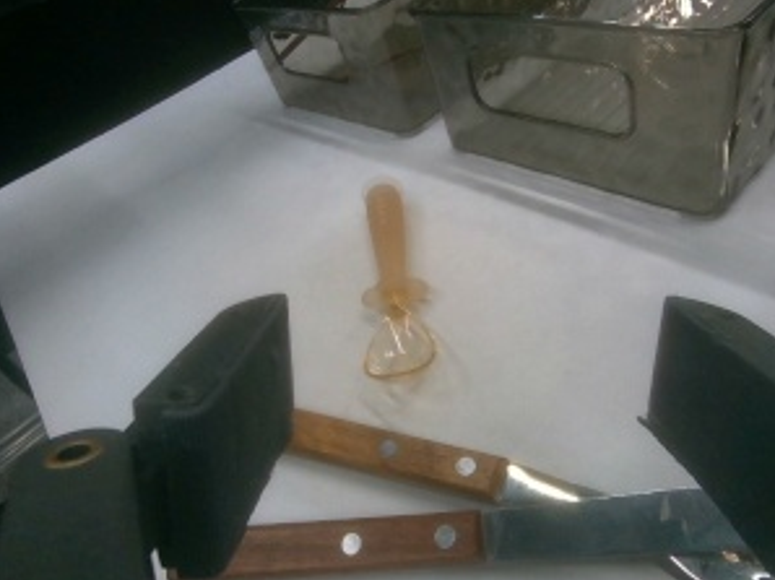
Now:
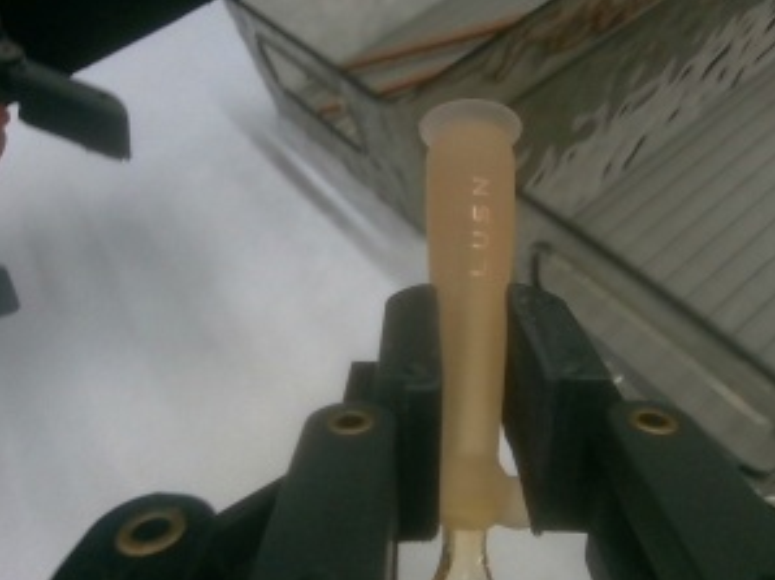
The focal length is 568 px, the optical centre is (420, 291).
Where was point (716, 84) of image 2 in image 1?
[591, 13]
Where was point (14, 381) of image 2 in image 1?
[99, 282]
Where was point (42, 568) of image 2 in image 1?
[140, 363]
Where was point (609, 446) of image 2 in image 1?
on the gripper
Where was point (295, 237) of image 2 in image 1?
[307, 160]
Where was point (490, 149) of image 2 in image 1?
out of view
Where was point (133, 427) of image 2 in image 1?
[199, 279]
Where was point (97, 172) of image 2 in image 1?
[147, 167]
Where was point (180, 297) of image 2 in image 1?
[225, 209]
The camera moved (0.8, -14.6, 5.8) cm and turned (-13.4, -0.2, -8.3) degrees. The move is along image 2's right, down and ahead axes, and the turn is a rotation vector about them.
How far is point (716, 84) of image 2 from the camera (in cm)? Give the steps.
Match in image 1: (591, 13)
Lens distortion: small
Without the rotation = (591, 13) rotated by (13.4, 0.2, 8.3) degrees = (675, -142)
Parallax in y = -142 − 84 = -226 px
Pixels from centre = -142 − 291 = -433 px
Depth = (focal length × move down − pixels from centre × move ahead) / parallax = (568 × (-14.6) − (-433) × 5.8) / (-226) = (-8292.8 − (-2511.4)) / (-226) = -5781.4 / (-226) = 25.6 cm
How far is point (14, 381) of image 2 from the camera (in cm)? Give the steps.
Match in image 1: (99, 282)
Lens distortion: small
Without the rotation = (99, 282) rotated by (13.4, 0.2, 8.3) degrees = (103, 98)
Parallax in y = 98 − 381 = -283 px
Pixels from centre = 98 − 291 = -193 px
Depth = (focal length × move down − pixels from centre × move ahead) / parallax = (568 × (-14.6) − (-193) × 5.8) / (-283) = (-8292.8 − (-1119.4)) / (-283) = -7173.4 / (-283) = 25.3 cm
